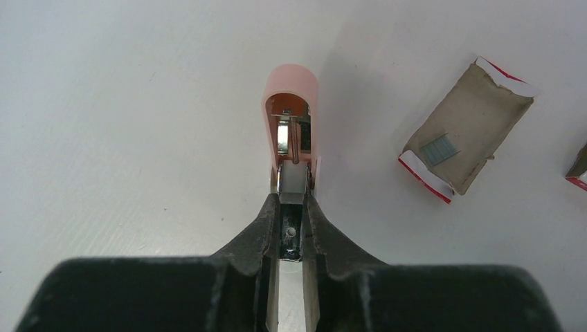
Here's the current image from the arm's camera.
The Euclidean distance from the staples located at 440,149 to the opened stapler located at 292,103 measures 9.8 centimeters.
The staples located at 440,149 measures 1.7 centimeters across.
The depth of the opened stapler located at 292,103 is 12.1 centimeters.
